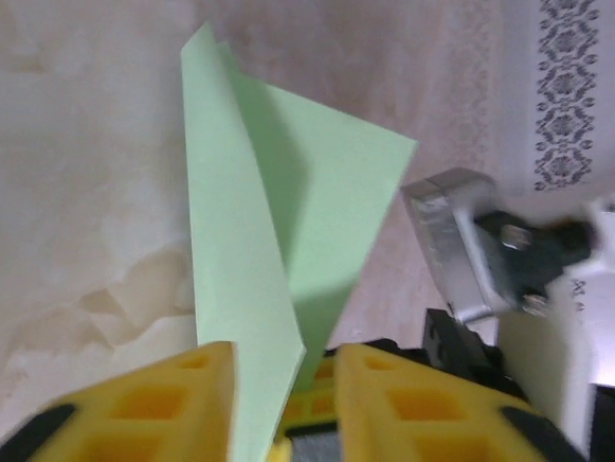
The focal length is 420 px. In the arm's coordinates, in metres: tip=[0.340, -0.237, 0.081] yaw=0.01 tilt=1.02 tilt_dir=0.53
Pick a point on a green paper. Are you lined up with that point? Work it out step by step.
Green paper: pixel (243, 305)
Going straight down, the gripper lands at: (117, 314)
Error right in the picture: about 0.017 m
Error up in the picture: about 0.006 m
Picture right, in the arm's axes = (cos(yaw), sin(yaw)) = (cos(0.01), sin(0.01)) = (1.000, 0.010)
Picture up, in the arm's axes = (-sin(yaw), cos(yaw)) = (-0.010, 1.000)
Move = error right * picture right + error up * picture up = 0.017 * (1.000, 0.010) + 0.006 * (-0.010, 1.000) = (0.017, 0.006) m
New position = tip + move = (0.340, -0.237) + (0.017, 0.006) = (0.357, -0.231) m
Distance to move = sqrt(0.017^2 + 0.006^2) = 0.018 m
Lined up (within 0.02 m)? 0.018 < 0.02, so yes
